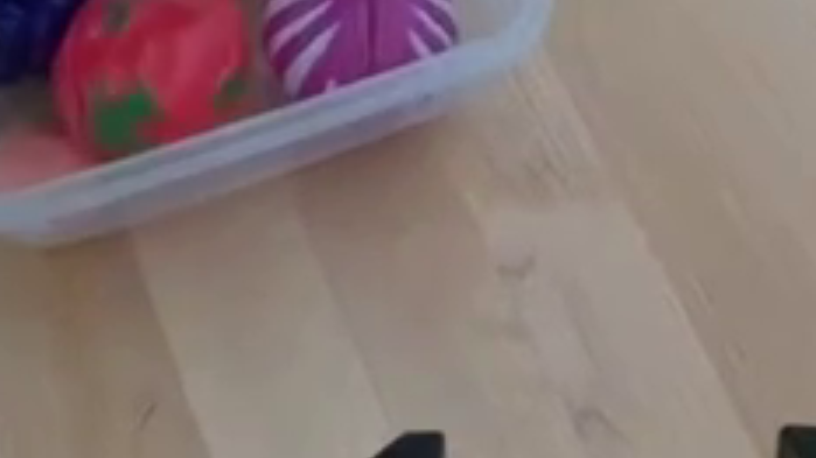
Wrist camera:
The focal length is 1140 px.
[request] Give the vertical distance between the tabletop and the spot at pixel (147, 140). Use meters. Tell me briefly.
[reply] Its height is 0.042 m.
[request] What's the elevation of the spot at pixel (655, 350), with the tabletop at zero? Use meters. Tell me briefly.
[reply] Its height is 0.000 m.
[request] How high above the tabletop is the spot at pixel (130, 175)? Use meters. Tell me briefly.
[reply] It's 0.051 m up.
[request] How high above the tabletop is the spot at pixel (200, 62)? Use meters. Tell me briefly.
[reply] It's 0.047 m up.
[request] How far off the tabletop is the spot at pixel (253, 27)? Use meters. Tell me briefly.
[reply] Its height is 0.037 m.
